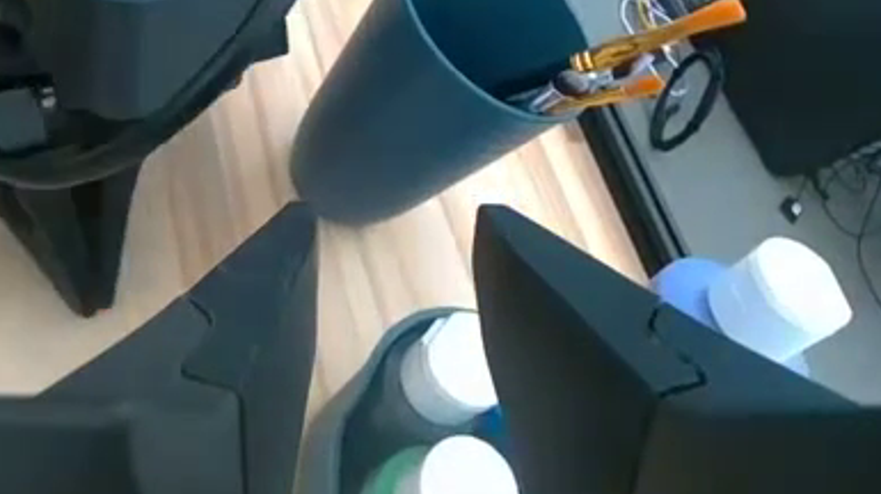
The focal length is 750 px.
Split the photo with one vertical cut so the dark grey cup and the white cap at [781, 305] land in different parts: is the dark grey cup in the left or right part?
left
With view-space z negative in front of the camera, would the white cap at [781, 305] or the dark grey cup have a z of smaller magnitude? Answer the dark grey cup or the white cap at [781, 305].
the white cap
From the camera's angle, does the dark grey cup head right if it's pushed away from the white cap at [781, 305]?
no
Would the white cap at [781, 305] need a longer hook than the dark grey cup to pull it in to the camera?
no
